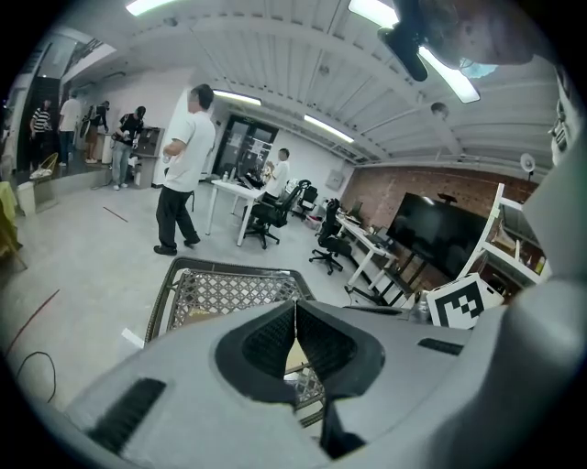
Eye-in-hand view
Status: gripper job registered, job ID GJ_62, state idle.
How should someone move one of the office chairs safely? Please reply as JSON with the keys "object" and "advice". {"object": "office chair", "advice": "Hold the backrest and roll it slowly, keeping clear of people and cables on the floor."}
Now find how far the spot at (179, 173) is from the white shirt at (183, 166). Use m. 0.07 m
Please report the distance between the lens and the desk at (239, 190). Use m. 1.61 m
The white shirt at (183, 166) or the spot at (335, 296): which one is farther away from the camera? The spot at (335, 296)
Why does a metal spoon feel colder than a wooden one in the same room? Metal conducts heat away from your hand faster than wood does, so it feels colder even at the same temperature.
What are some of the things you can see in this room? I can see several people, white desks, office chairs, a large screen, a shelf, a crate and ceiling lights.
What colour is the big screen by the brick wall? The big screen is black.
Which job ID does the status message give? The job ID is GJ_62.
